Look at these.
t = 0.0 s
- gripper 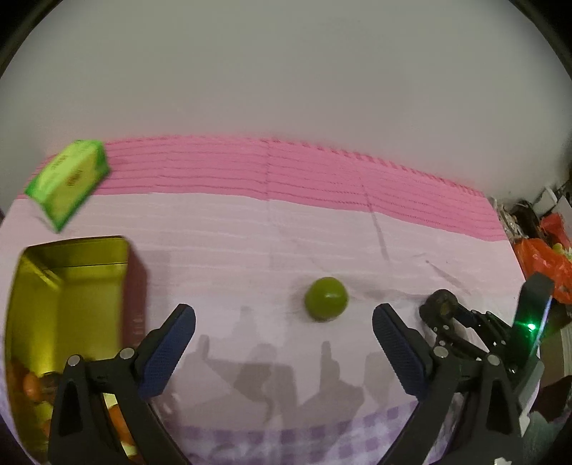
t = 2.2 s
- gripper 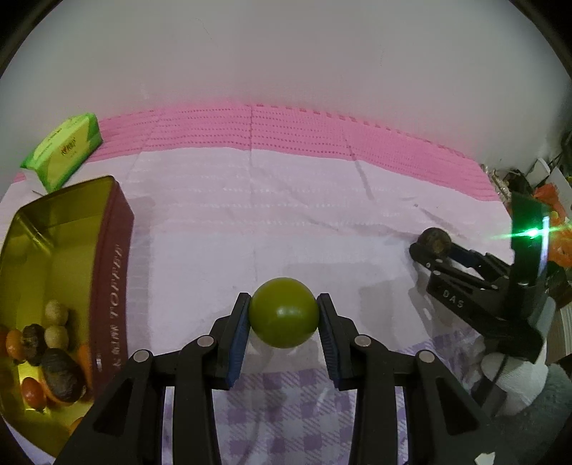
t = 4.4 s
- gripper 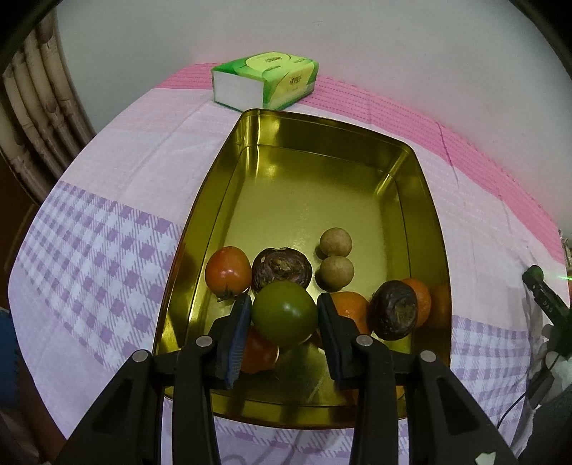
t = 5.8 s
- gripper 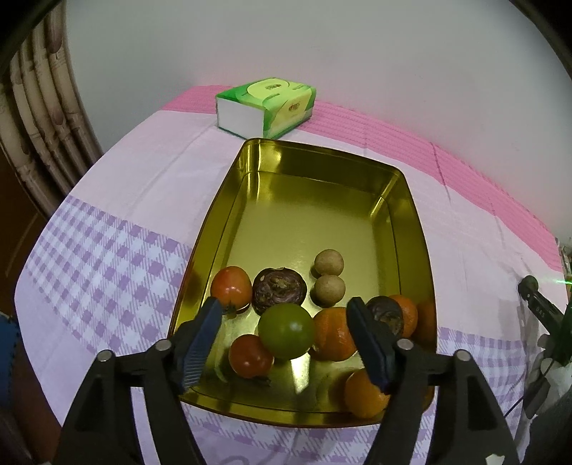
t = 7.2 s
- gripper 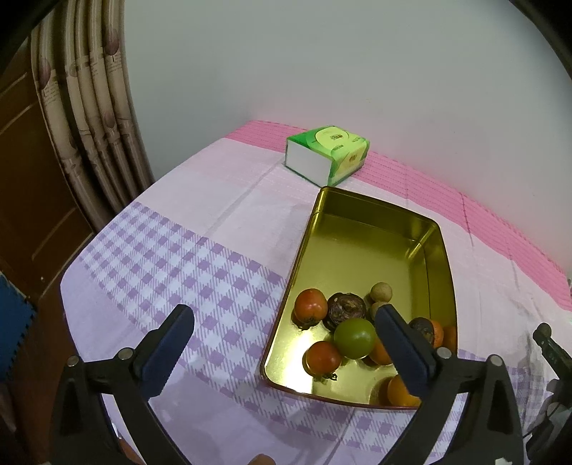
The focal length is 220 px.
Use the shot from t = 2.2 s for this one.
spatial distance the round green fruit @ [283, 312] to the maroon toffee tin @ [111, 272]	12.7 cm
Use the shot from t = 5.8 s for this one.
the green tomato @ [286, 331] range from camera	11.9 cm
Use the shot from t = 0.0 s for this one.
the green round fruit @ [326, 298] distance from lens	17.6 cm
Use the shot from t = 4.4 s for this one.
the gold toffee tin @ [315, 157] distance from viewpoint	21.9 cm
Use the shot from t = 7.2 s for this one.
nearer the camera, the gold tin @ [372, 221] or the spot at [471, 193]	The gold tin @ [372, 221]
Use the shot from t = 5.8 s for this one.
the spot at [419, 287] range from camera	15.4 cm
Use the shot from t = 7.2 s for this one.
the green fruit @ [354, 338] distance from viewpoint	15.7 cm
